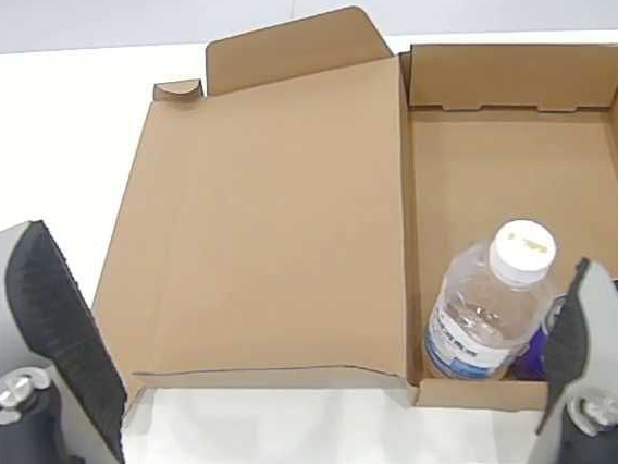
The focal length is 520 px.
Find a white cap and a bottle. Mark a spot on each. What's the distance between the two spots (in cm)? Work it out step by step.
White cap: at (524, 249), depth ≈ 26.1 cm
Bottle: at (495, 293), depth ≈ 28.6 cm
Difference across the image ≈ 2.5 cm
Depth difference = 28.6 − 26.1 = 2.5 cm
Distance = √(difference across the image² + depth difference²) = √(2.5² + 2.5²) = 3.5 cm
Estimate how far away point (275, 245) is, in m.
0.432
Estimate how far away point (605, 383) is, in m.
0.086
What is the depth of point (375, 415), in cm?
40.4
